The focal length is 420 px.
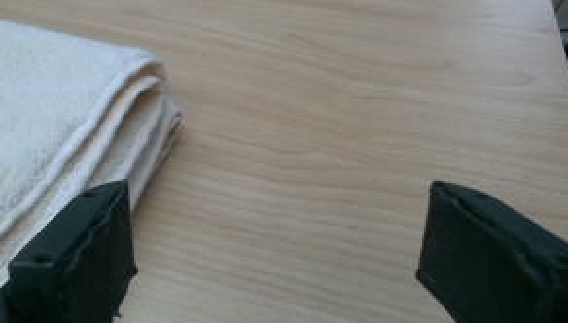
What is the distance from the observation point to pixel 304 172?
19.6cm

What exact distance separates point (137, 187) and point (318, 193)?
0.08m

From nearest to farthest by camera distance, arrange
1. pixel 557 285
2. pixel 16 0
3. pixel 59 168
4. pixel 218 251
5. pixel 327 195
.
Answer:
pixel 557 285
pixel 59 168
pixel 218 251
pixel 327 195
pixel 16 0

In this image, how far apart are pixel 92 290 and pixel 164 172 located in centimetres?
12.2

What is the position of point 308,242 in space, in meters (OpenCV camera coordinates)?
(0.009, 0.032, 0.171)

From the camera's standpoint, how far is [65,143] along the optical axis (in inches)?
5.54

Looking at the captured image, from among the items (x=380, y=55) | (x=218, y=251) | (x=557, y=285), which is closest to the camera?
(x=557, y=285)

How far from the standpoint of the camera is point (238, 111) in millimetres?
220

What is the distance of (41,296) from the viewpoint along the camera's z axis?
0.06 m

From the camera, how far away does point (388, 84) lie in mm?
241

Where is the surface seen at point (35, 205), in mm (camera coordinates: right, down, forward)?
(-81, 14, 129)

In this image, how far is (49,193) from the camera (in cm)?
13.3

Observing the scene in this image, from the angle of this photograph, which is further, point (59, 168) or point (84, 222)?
point (59, 168)

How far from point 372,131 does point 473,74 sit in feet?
0.26

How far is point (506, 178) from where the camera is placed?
0.20m

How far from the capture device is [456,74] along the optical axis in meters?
0.25

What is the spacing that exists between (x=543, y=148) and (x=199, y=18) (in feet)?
0.69

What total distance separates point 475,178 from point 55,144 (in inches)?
6.91

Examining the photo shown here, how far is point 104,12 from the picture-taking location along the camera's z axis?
0.920ft

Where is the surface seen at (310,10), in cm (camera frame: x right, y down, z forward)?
(1.7, -10.1, 29.0)

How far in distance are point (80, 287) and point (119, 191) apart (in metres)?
0.03

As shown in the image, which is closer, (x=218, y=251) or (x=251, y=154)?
(x=218, y=251)

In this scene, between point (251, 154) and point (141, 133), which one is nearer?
point (141, 133)
